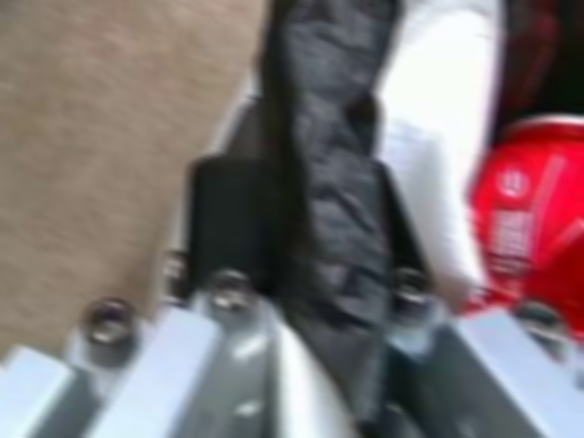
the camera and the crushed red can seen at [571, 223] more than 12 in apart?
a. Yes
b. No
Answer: b. No
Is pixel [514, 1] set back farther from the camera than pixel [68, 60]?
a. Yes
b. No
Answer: b. No
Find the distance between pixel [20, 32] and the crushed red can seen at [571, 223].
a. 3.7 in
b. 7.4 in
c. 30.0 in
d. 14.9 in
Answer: d. 14.9 in
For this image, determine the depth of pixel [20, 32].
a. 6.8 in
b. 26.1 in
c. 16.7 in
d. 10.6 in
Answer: c. 16.7 in
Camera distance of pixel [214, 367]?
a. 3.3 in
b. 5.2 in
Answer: a. 3.3 in
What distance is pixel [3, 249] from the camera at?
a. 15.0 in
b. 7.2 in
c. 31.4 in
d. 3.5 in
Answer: a. 15.0 in
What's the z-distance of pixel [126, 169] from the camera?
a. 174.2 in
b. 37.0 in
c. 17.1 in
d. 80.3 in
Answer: c. 17.1 in
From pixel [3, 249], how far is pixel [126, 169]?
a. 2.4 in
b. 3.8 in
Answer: b. 3.8 in
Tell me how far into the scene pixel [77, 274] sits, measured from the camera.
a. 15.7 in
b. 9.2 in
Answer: a. 15.7 in
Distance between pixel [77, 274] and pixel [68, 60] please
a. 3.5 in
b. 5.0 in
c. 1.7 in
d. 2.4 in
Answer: b. 5.0 in
